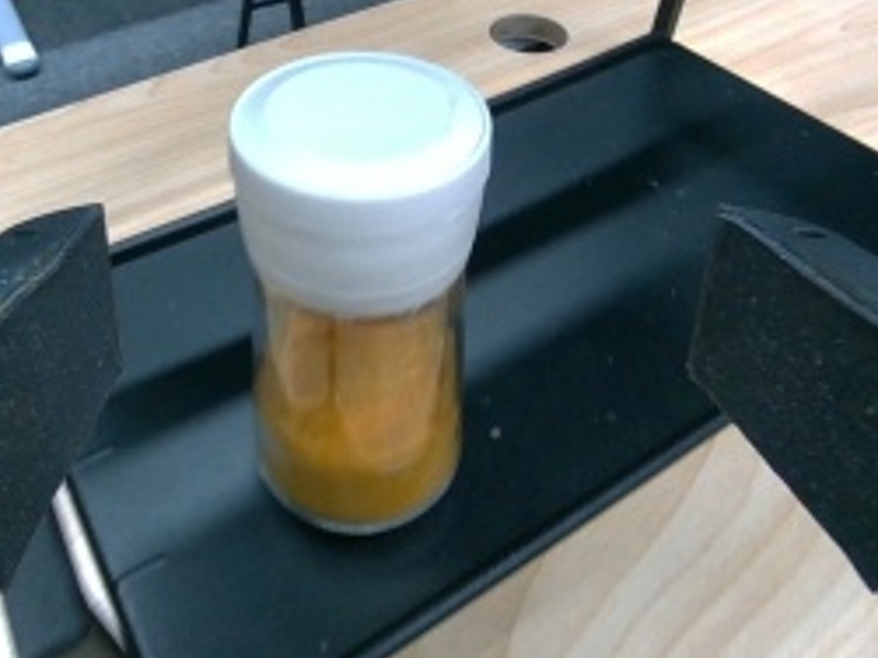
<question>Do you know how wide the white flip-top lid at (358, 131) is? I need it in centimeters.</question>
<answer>5.1 centimeters</answer>
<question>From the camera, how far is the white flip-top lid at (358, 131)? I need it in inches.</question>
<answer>6.2 inches</answer>
